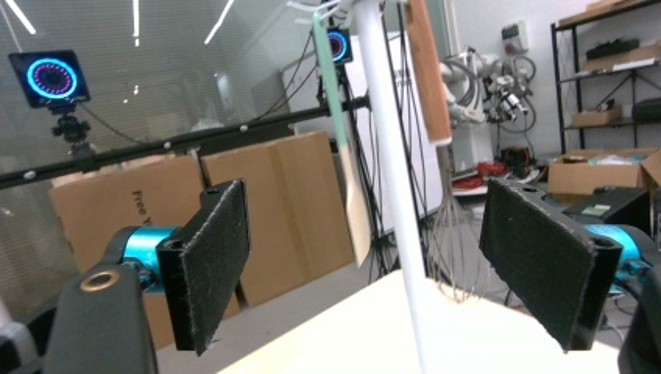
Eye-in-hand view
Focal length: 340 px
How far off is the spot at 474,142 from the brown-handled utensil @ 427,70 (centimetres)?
289.8
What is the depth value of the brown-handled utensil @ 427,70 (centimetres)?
26.2
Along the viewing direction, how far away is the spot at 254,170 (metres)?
1.894
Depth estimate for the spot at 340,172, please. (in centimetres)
219.7
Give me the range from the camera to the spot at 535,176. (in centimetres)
277.5
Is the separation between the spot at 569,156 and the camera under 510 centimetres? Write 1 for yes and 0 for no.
1
